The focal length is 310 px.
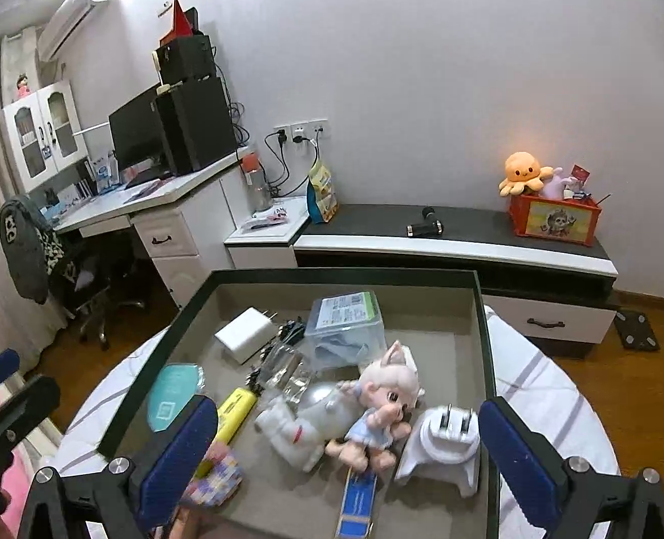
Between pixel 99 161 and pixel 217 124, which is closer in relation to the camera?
pixel 217 124

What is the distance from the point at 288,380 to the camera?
0.23 meters

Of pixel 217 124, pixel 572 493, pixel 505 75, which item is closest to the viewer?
pixel 572 493

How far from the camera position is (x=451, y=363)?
0.25 meters

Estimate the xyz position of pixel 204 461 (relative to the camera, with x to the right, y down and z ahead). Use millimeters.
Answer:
(-91, 129, 173)

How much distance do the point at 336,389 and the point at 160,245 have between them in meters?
1.16

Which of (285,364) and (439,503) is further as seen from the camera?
(285,364)

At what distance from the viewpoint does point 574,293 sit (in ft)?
2.76

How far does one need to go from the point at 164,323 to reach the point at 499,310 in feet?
5.42

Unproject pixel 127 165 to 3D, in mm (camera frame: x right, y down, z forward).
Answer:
(-1150, -630, 1422)

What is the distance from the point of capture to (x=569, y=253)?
855 mm

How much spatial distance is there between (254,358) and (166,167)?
4.642ft

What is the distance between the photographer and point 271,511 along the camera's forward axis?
0.549 feet

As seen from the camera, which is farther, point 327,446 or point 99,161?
point 99,161

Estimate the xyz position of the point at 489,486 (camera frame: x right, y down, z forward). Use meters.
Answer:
(0.087, 0.117, 0.124)

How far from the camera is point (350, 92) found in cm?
110.4

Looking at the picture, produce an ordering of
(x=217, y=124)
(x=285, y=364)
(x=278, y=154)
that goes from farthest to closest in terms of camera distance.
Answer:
(x=278, y=154) > (x=217, y=124) > (x=285, y=364)

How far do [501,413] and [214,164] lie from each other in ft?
4.27

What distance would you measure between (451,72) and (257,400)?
1205 millimetres

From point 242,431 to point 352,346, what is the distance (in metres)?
0.12

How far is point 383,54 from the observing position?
0.97 metres

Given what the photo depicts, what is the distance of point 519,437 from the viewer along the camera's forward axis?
2.72 inches

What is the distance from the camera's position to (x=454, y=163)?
1132 mm
